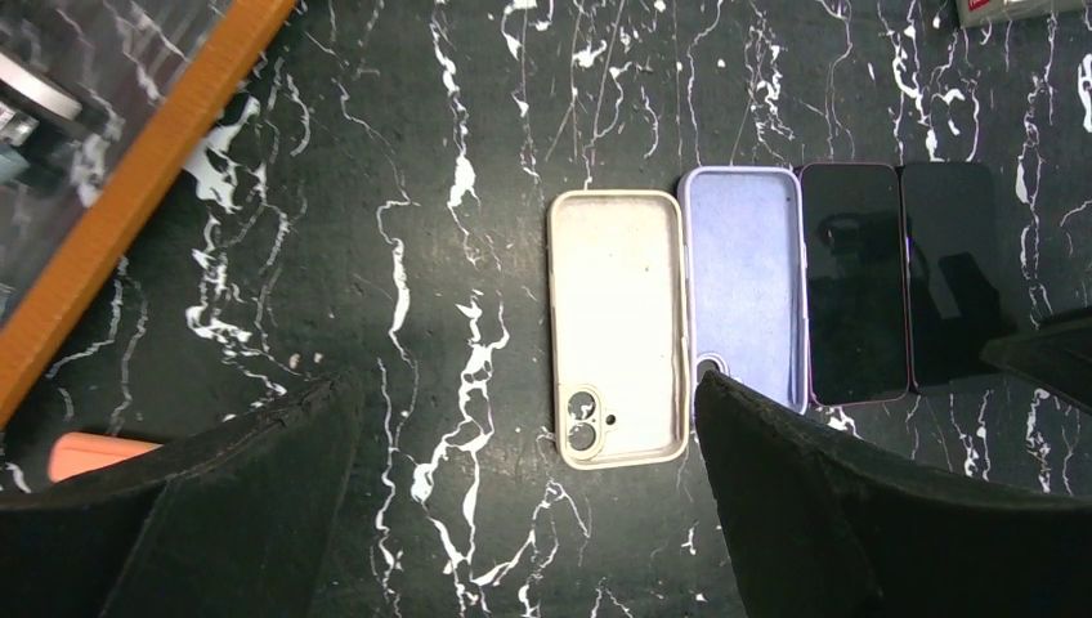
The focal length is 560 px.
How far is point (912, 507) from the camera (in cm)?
6.4
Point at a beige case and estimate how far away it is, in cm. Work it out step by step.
Location: (616, 237)
Endpoints: (614, 191), (625, 465)
Span in pixels = sqrt((625 - 614)^2 + (465 - 191)^2) = 274 px
True span: about 15.3 cm
Depth = focal length * true span / span in pixels = 560 * 15.3 / 274 = 31.3 cm
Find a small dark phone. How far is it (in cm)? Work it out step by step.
Location: (854, 241)
Endpoints: (850, 164), (863, 401)
Span in pixels = sqrt((863 - 850)^2 + (401 - 164)^2) = 237 px
True span: about 14.4 cm
Depth = focal length * true span / span in pixels = 560 * 14.4 / 237 = 34.0 cm
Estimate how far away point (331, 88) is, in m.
0.285
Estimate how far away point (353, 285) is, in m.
0.289
